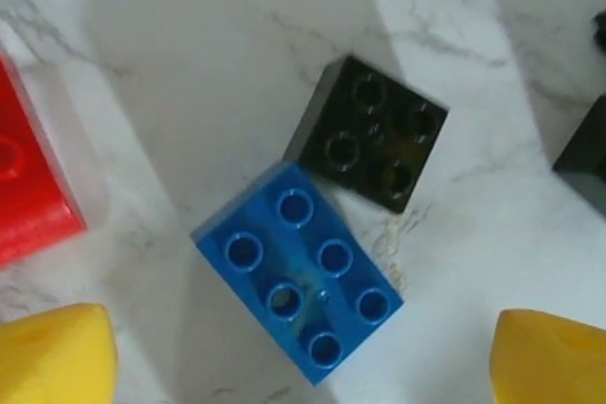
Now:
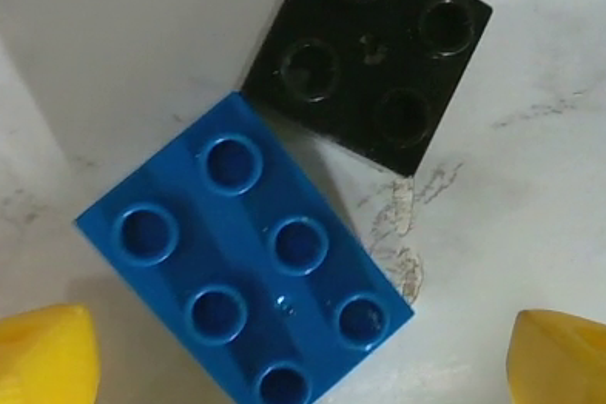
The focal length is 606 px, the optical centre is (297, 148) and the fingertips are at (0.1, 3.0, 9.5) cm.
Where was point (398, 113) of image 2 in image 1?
[393, 175]
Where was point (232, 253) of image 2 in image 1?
[293, 263]
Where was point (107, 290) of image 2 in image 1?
[198, 294]
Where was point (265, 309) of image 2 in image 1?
[313, 299]
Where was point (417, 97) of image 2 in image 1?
[405, 166]
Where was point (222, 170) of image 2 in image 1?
[289, 212]
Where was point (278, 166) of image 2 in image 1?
[321, 208]
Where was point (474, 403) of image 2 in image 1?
[440, 368]
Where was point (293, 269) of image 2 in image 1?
[331, 273]
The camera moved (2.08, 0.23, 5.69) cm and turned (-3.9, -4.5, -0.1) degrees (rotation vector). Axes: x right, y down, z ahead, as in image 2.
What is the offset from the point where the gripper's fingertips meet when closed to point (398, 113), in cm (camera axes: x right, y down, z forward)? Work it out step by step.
In image 1: (393, 175)
Lens distortion: small
Without the rotation = (393, 175) rotated by (3.9, 4.5, 0.1) degrees = (442, 134)
Parallax in x = 442 − 398 = 44 px
Pixels from centre = 442 − 297 = 145 px
Depth = (focal length × move right − pixels from centre × move ahead) / parallax = (606 × 2.08 − 145 × 5.69) / 44 = (1260.48 − 825.05) / 44 = 435.43 / 44 = 9.9 cm
Right of the camera = (x − centre x) × depth / focal length = (398 − 297) × 9.9 / 606 = 1.7 cm
Down from the camera = (y − centre y) × depth / focal length = (113 − 148) × 9.9 / 606 = -0.6 cm
From the fingertips = (right, down, depth) − fingertips = (1.7, -0.6, 9.9) − (0.1, 3.0, 9.5) = (1.6, -3.6, 0.4) cm
Is that point where the fingertips would close? no
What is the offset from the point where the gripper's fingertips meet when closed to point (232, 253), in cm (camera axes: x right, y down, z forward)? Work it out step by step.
In image 1: (293, 263)
Lens distortion: small
Without the rotation = (293, 263) rotated by (3.9, 4.5, 0.1) degrees = (340, 221)
Parallax in x = 340 − 232 = 108 px
Pixels from centre = 340 − 297 = 43 px
Depth = (focal length × move right − pixels from centre × move ahead) / parallax = (606 × 2.08 − 43 × 5.69) / 108 = (1260.48 − 244.67) / 108 = 1015.81 / 108 = 9.4 cm
Right of the camera = (x − centre x) × depth / focal length = (232 − 297) × 9.4 / 606 = -1.0 cm
Down from the camera = (y − centre y) × depth / focal length = (253 − 148) × 9.4 / 606 = 1.6 cm
From the fingertips = (right, down, depth) − fingertips = (-1.0, 1.6, 9.4) − (0.1, 3.0, 9.5) = (-1.1, -1.4, -0.1) cm
Is that point where the fingertips would close? maybe
